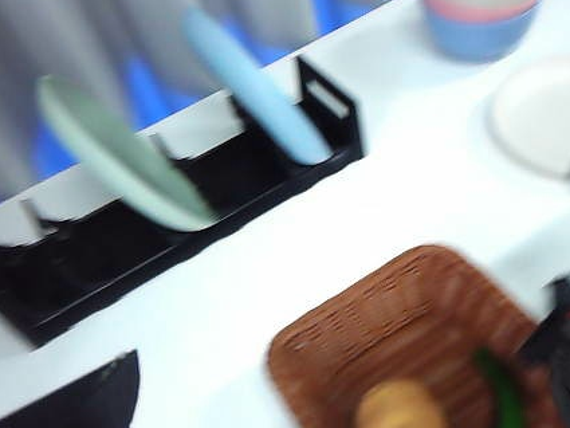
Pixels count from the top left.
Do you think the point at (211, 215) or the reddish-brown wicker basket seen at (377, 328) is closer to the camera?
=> I'd say the reddish-brown wicker basket seen at (377, 328).
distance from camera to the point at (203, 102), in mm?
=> 824 mm, roughly.
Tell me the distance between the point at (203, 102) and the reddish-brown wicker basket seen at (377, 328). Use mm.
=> I get 427 mm.
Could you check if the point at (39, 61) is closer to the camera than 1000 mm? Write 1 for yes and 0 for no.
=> 1
